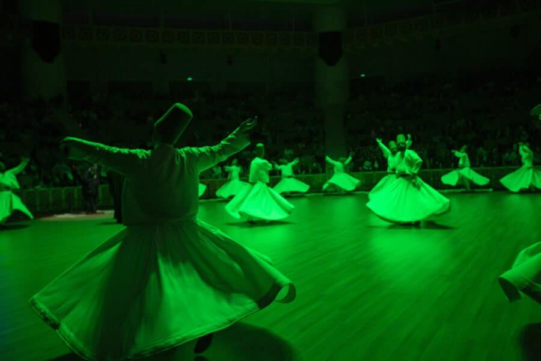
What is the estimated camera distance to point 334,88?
90.9 feet

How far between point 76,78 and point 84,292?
26.8 meters

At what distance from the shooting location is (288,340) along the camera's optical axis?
3.50m

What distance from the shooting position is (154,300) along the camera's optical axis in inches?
116

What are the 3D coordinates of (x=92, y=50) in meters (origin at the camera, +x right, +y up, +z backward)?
(-9.70, 7.05, -27.77)

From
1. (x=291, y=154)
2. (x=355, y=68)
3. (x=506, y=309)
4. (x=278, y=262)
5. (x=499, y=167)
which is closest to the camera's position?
(x=506, y=309)

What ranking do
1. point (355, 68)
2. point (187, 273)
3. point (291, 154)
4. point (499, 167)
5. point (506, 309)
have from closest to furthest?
point (187, 273) < point (506, 309) < point (499, 167) < point (291, 154) < point (355, 68)

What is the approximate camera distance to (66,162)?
62.4 ft

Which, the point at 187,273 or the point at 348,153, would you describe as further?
the point at 348,153

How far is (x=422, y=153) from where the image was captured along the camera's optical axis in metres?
22.0

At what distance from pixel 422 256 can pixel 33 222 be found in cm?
1031

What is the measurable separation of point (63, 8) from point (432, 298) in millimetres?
26366

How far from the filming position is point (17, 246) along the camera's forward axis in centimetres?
876

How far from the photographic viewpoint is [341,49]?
27.5 metres

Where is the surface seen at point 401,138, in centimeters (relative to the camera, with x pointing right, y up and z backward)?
(254, 82, -985)

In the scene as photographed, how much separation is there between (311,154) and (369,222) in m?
14.0

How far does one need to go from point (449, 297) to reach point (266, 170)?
699cm

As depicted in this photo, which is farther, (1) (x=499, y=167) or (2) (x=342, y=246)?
(1) (x=499, y=167)

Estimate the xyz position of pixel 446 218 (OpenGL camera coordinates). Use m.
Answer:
(3.77, -0.80, -10.91)

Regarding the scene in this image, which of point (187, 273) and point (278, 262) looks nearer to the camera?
point (187, 273)

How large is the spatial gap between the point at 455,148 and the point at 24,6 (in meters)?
19.8

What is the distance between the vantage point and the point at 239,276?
3.27 meters

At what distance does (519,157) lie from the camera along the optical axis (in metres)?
19.9
